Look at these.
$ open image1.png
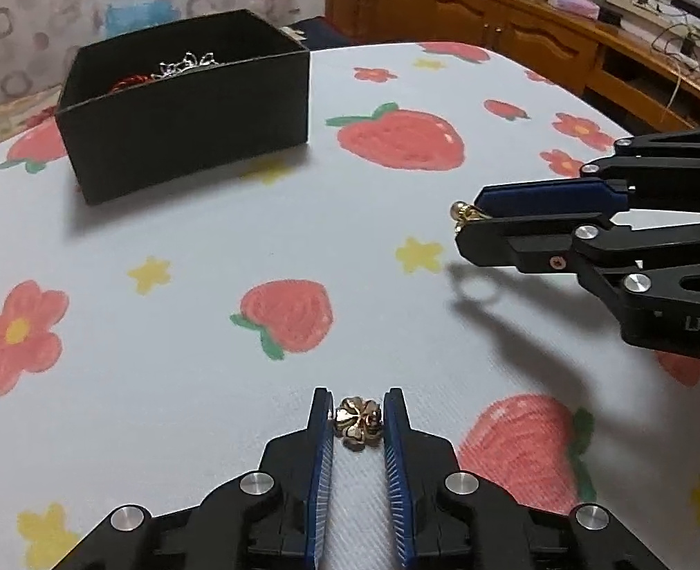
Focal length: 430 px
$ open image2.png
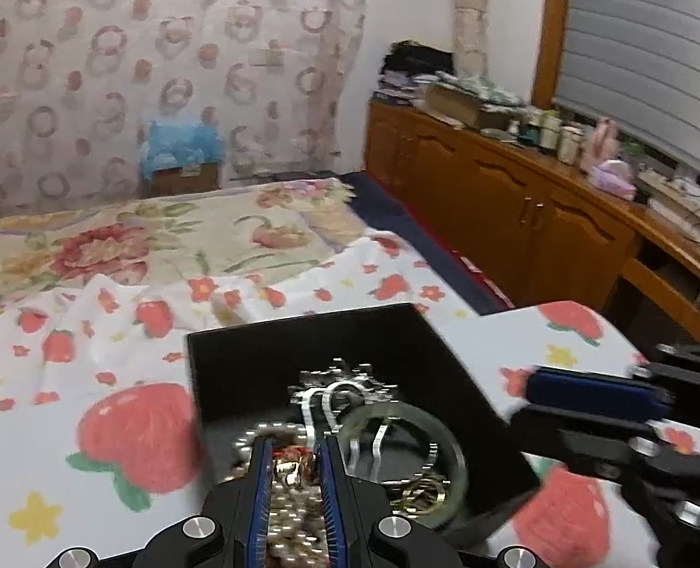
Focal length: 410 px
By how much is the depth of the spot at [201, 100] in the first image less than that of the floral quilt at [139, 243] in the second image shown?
73.8 cm
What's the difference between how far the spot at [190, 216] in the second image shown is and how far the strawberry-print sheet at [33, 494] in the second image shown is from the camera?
91.2 cm
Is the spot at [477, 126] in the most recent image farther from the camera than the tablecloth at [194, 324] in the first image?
yep
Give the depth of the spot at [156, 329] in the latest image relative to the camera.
63.0 cm
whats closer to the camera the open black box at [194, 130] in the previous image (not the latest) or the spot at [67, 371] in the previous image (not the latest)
the spot at [67, 371] in the previous image (not the latest)
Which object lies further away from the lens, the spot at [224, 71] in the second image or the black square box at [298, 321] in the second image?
the spot at [224, 71] in the second image
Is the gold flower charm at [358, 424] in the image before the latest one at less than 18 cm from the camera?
yep
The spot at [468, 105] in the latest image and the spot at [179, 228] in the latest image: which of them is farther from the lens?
the spot at [468, 105] in the latest image
